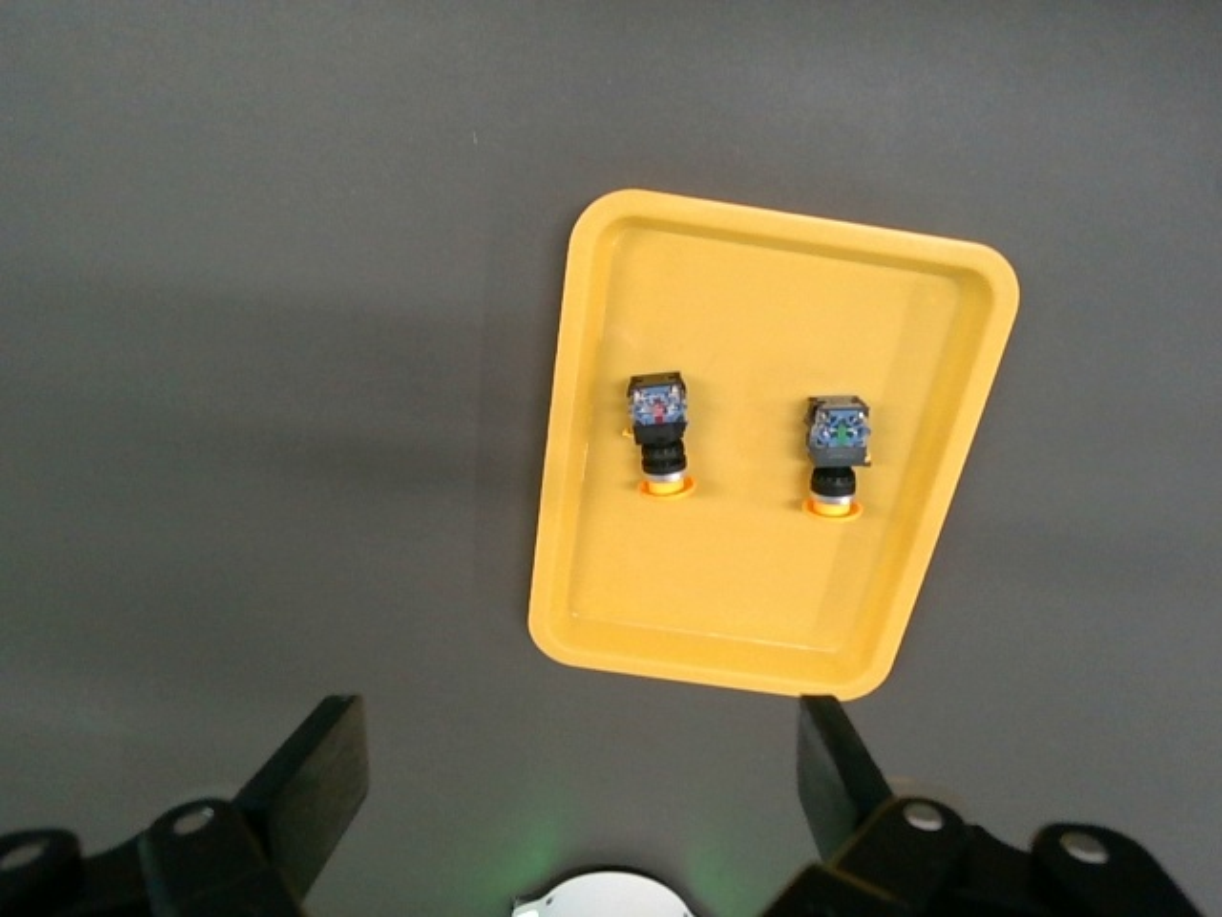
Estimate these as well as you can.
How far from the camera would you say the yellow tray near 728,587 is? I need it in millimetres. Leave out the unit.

541

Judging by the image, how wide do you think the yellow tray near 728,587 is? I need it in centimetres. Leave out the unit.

26.0

